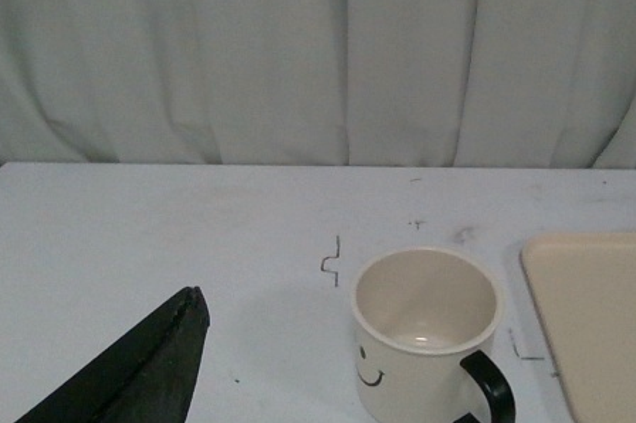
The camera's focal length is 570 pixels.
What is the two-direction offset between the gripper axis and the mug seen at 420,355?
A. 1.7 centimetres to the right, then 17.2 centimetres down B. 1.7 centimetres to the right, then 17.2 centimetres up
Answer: A.
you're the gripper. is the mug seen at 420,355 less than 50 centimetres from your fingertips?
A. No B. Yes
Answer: B.
